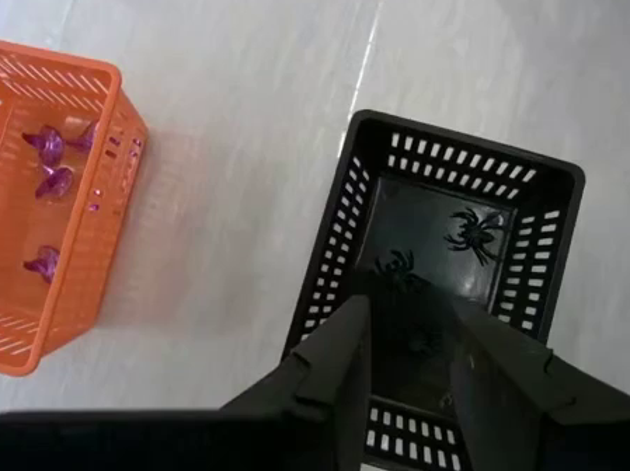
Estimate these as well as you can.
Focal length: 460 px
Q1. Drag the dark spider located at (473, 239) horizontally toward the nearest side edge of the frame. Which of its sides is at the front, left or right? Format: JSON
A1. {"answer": "right"}

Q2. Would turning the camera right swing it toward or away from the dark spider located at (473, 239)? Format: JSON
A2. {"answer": "toward"}

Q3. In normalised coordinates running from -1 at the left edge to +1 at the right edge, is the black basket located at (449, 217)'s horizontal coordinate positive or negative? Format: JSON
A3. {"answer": "positive"}

